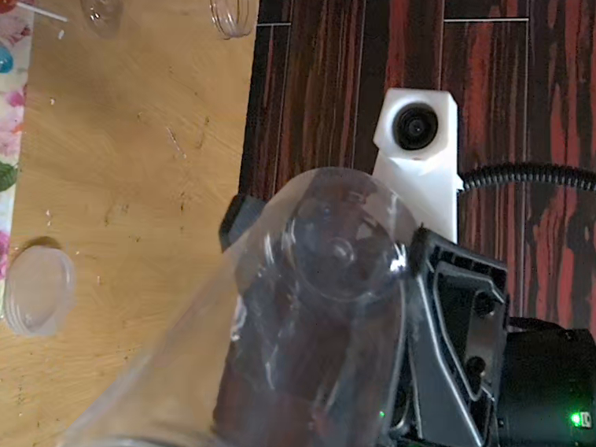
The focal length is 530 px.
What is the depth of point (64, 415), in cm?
39.5
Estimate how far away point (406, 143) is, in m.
0.243
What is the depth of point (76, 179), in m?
0.395
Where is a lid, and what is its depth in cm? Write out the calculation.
Pixel: (38, 285)
Endpoints: (37, 335), (40, 245)
Size in pixels = sqrt((40 - 37)**2 + (335 - 245)**2) = 90 px
Physical size ~ 5.9 cm
Depth = focal length * physical size / size in pixels = 530 * 5.9 / 90 = 34.7 cm
